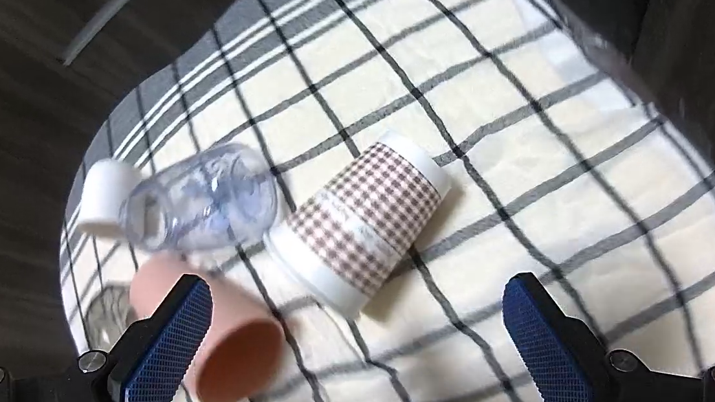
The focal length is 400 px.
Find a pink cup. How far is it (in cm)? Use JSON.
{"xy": [237, 357], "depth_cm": 24.7}
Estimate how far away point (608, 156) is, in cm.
21.2
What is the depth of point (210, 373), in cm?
23.1
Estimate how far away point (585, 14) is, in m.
0.614
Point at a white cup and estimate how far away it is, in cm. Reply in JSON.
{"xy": [111, 181], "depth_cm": 31.1}
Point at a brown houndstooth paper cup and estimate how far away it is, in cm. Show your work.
Location: (341, 245)
Endpoints: (302, 285), (418, 147)
Size in the image = √((418 - 302)² + (285 - 147)²) = 180 px
Physical size ≈ 9.4 cm
Depth = focal length × physical size / size in the image = 400 × 9.4 / 180 = 20.9 cm
